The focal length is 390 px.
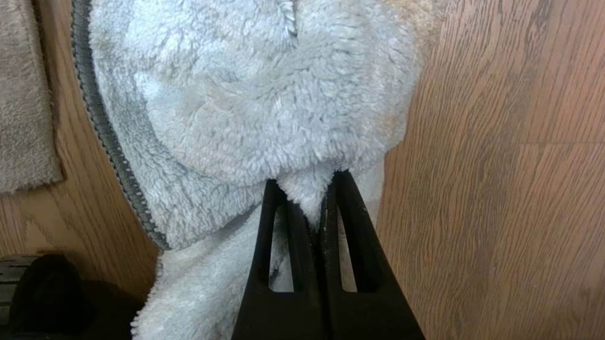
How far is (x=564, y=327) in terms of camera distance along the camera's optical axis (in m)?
0.577

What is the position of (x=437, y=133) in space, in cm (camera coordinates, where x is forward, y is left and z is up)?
(44.4, -15.0, 4.0)

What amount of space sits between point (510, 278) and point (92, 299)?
1.859 feet

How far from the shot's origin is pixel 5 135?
430 millimetres

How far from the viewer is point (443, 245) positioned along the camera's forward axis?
19.72 inches

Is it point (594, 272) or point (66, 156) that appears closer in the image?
point (66, 156)

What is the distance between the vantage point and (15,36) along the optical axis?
0.395 metres

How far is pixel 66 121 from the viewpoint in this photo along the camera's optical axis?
0.433 metres

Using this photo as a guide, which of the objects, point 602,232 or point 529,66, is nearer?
point 529,66

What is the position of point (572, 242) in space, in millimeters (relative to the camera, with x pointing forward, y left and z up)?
(519, -352, -96)

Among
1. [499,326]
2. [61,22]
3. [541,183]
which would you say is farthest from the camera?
[499,326]

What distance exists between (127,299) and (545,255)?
57.6 cm

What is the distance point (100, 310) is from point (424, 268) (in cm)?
43.4

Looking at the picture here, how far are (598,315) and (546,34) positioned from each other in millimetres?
424

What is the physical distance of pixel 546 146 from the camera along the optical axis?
0.461 meters

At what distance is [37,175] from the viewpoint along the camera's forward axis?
452mm

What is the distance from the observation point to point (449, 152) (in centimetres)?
45.4

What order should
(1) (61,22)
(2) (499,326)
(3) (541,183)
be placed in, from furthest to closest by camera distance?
(2) (499,326), (3) (541,183), (1) (61,22)

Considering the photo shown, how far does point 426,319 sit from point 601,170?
28.8 cm

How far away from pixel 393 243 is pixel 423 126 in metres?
0.154

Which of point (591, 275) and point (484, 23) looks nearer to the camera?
point (484, 23)

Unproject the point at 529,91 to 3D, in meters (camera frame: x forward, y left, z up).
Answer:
(0.434, -0.245, 0.084)

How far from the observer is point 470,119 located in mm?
440
